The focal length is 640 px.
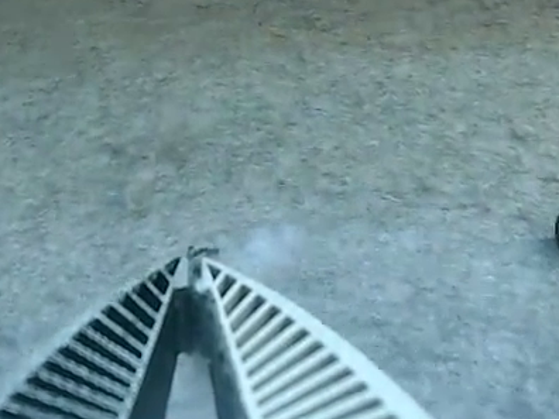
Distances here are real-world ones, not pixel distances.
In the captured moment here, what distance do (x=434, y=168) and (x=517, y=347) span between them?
9.5 cm

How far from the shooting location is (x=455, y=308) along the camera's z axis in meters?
0.252

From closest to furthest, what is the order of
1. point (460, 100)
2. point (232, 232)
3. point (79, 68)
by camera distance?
point (232, 232) < point (460, 100) < point (79, 68)

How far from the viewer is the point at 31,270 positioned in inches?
10.39

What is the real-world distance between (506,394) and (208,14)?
28.9 cm

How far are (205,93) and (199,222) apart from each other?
0.096 meters

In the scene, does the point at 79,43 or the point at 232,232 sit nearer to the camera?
the point at 232,232

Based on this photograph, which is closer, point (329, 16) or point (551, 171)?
point (551, 171)

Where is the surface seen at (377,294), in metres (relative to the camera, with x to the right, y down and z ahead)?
(0.038, 0.033, 0.256)

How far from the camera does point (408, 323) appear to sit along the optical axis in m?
0.247

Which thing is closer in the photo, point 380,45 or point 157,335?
point 157,335

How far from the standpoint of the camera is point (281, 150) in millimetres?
315

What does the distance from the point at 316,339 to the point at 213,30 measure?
32.1 cm

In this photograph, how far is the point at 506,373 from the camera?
0.766 ft

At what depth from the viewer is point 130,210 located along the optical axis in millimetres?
287

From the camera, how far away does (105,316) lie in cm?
11.0

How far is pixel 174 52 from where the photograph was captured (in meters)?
0.377

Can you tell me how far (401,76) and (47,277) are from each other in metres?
0.216

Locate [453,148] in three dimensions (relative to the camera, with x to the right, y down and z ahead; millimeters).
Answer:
(84, -30, 314)

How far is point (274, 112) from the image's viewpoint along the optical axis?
336mm

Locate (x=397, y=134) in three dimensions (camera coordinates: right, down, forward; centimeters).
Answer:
(5.9, -3.8, 32.2)

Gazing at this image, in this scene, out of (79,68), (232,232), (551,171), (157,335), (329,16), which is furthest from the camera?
(329,16)

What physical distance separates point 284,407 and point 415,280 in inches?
6.90
